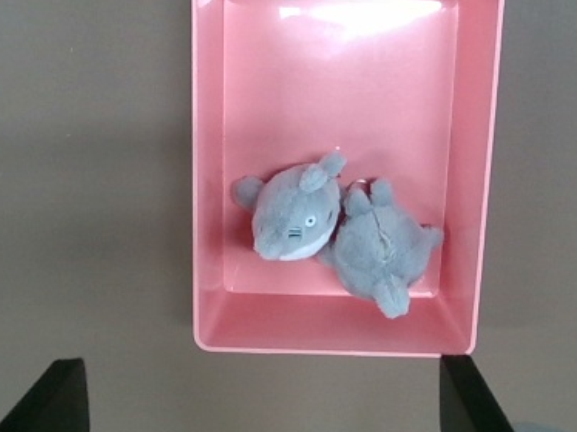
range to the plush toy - 53 cm
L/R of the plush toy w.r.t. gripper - right
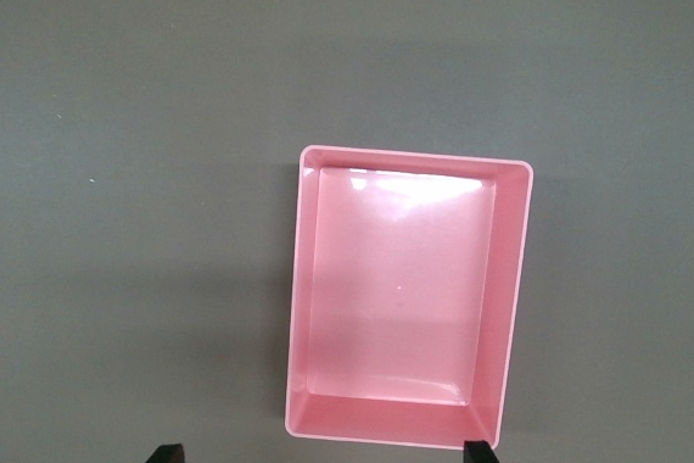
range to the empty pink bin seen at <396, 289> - 60 cm
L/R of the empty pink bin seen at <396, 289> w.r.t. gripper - right
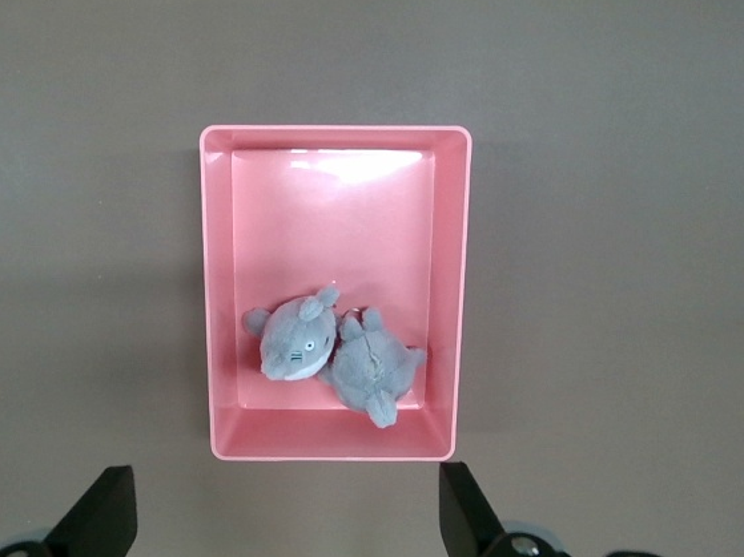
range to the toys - 52 cm
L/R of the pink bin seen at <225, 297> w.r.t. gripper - left
